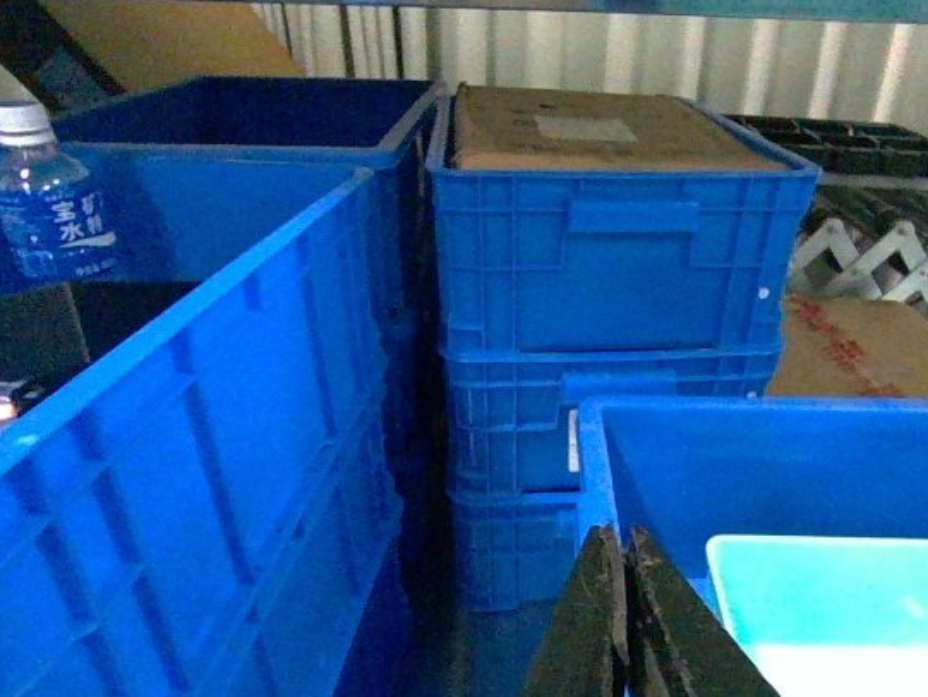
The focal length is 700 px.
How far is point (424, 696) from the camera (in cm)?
68.4
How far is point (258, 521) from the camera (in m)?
0.373
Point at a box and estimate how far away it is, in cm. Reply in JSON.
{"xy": [849, 347], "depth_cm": 94.4}
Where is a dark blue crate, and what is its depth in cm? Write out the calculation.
Pixel: (560, 261)
Edges: (438, 225), (793, 241)
Apparent span = √((793 − 438)² + (241 − 225)²) = 355 px
True span ≈ 29.6 cm
Distance = focal length × true span / apparent span = 700 × 29.6 / 355 = 58.4 cm
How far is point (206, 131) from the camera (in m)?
0.846
